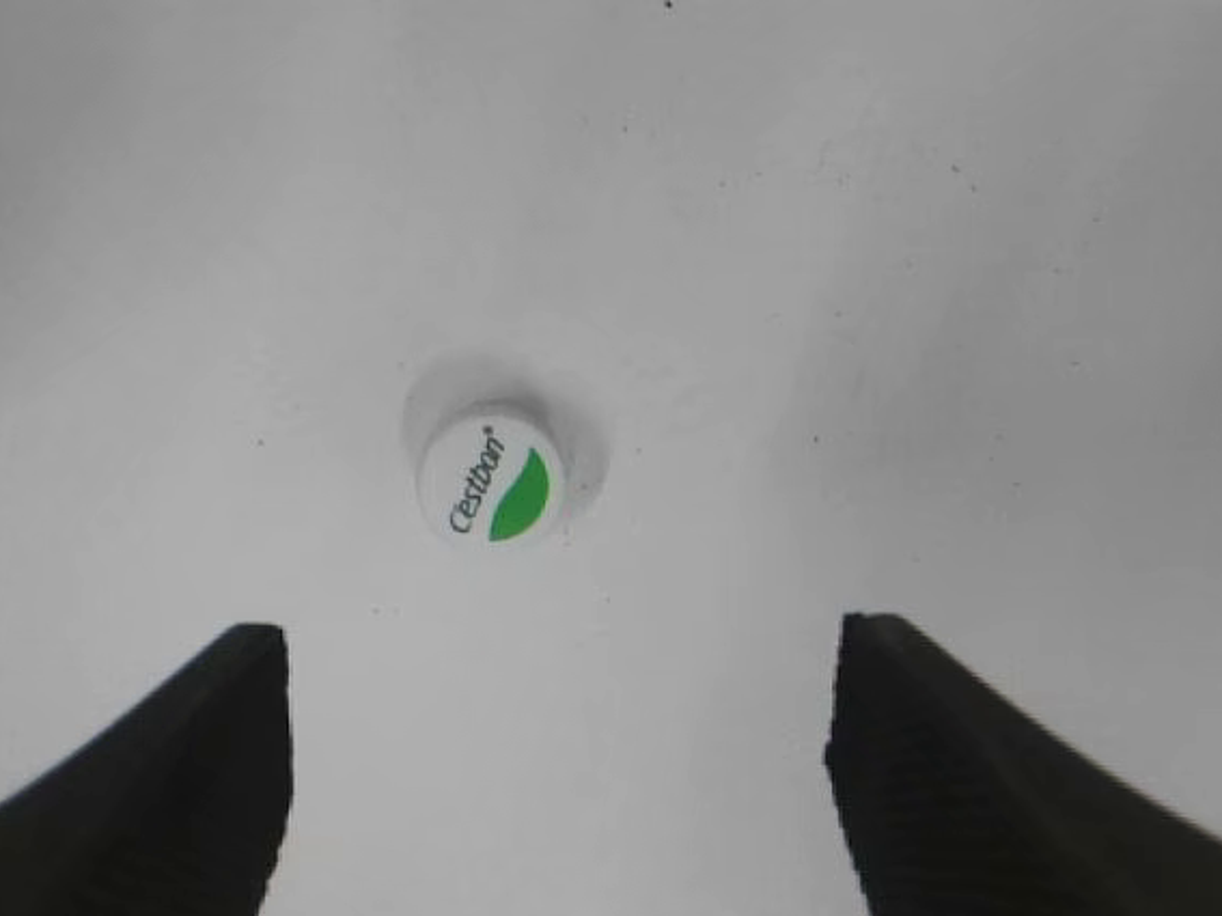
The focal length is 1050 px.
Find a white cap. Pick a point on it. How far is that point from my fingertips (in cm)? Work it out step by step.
Where the fingertips would meet: at (570, 699), depth ≈ 12.1 cm
White cap: at (492, 479), depth ≈ 21.2 cm
Ahead = object depth - fingertip depth = 21.2 - 12.1 = 9.1 cm
Right of the fingertips ≈ -1.7 cm
Down from the fingertips ≈ -2.5 cm
Straight-line distance = sqrt(ahead^2 + right^2 + down^2) = sqrt(9.1^2 + (-1.7)^2 + (-2.5)^2) = 9.6 cm
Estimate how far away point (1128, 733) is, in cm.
24.8
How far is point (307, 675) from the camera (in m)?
0.230
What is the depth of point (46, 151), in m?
0.203
